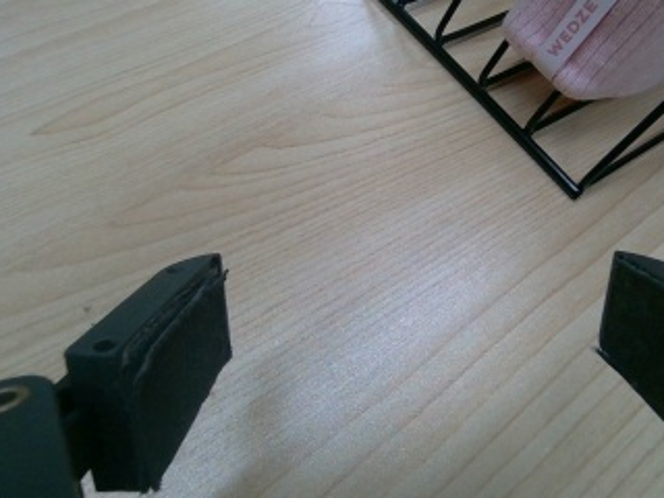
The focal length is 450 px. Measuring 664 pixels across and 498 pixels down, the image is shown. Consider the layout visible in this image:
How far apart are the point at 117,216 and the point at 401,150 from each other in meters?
0.112

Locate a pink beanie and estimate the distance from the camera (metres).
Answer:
[654, 32], 0.140 metres

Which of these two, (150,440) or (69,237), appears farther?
(69,237)

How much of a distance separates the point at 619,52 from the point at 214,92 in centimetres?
15.8

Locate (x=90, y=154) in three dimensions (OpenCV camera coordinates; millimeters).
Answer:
(-94, -37, 183)

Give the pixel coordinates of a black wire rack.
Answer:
(536, 156)

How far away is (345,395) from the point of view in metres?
0.141

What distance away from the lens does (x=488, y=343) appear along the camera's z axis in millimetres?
148

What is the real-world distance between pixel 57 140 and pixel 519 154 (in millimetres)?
187

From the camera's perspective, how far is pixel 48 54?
207 mm

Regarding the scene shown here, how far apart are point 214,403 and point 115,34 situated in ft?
0.573

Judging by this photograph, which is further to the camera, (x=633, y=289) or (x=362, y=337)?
(x=362, y=337)

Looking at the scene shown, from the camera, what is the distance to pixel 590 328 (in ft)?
0.490

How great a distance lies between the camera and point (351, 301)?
15.5cm

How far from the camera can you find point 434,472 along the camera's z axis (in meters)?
0.131

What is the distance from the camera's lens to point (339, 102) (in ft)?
0.641

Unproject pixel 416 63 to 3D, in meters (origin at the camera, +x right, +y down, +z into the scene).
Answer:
(0.039, -0.087, 0.207)

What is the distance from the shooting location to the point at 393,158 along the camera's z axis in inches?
7.18

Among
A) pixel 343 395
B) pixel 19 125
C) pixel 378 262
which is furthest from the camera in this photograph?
pixel 19 125
